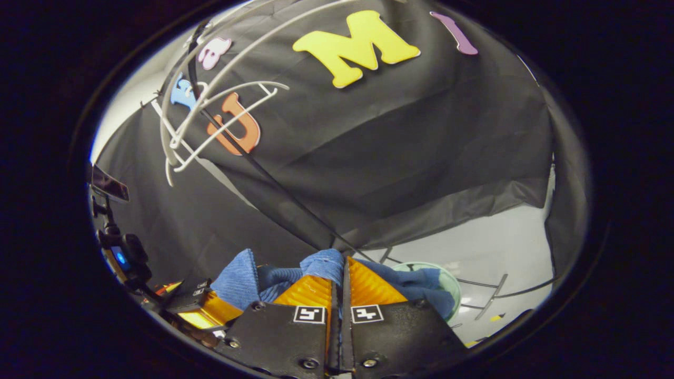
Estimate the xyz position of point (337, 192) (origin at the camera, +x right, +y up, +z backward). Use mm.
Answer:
(-3, 8, -779)

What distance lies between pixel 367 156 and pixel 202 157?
0.713m

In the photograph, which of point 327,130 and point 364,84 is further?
point 327,130

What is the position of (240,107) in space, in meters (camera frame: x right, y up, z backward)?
(-0.388, 0.391, -0.512)

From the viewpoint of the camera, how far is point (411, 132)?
54.8cm

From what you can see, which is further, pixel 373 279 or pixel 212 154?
pixel 212 154

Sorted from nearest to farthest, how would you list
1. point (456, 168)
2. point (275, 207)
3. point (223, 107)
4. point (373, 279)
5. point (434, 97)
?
point (373, 279) → point (434, 97) → point (223, 107) → point (456, 168) → point (275, 207)

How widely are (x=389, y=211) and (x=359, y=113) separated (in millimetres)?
564

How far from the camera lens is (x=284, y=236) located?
3.283ft

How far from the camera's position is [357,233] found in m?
1.002

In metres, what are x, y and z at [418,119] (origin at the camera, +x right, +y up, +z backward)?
(0.291, 0.305, -0.504)

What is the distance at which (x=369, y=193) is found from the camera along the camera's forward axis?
2.527 feet

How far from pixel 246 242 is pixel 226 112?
2.669ft

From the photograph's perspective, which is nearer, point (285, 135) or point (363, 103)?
point (363, 103)

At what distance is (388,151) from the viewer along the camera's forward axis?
61.8 centimetres

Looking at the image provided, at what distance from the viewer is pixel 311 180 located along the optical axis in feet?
2.469

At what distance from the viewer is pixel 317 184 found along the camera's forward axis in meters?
0.763

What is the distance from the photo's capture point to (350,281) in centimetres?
9.9

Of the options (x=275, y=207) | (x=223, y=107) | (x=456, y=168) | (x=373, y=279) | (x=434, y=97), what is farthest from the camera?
(x=275, y=207)

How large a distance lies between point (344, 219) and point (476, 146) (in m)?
0.788

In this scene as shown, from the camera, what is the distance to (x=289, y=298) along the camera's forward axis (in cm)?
7.9

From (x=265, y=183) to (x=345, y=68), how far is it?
0.654m

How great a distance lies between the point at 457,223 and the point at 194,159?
1.480 metres
